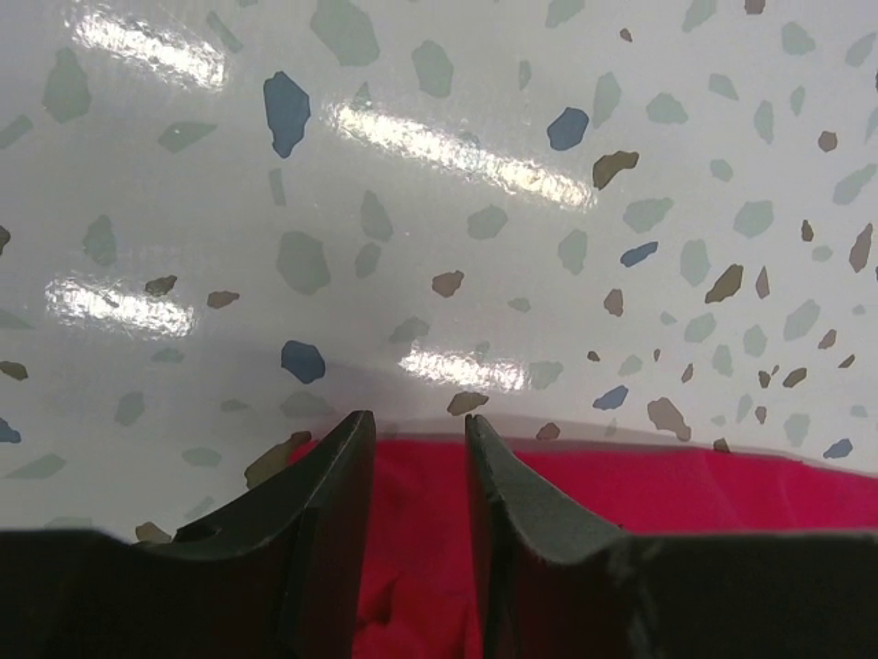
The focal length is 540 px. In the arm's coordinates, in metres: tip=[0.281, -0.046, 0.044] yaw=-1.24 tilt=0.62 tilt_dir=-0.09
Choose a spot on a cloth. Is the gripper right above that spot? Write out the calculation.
Cloth: pixel (416, 614)
Spot straight below the gripper: (392, 378)
Offset right in the image ~ 0.004 m
Offset up in the image ~ -0.087 m
Image right, in the arm's axes = (cos(yaw), sin(yaw)) = (cos(-1.24), sin(-1.24)) = (0.325, -0.946)
Image up, in the arm's axes = (-sin(yaw), cos(yaw)) = (0.946, 0.325)
Move = offset right * image right + offset up * image up = 0.004 * (0.325, -0.946) + (-0.087) * (0.946, 0.325) = (-0.081, -0.032) m
Target = tip + move = (0.281, -0.046) + (-0.081, -0.032) = (0.200, -0.078) m
Length of the move = sqrt((-0.081)**2 + (-0.032)**2) = 0.087 m
Lined up (within 0.02 m)? 0.087 >= 0.02, so no
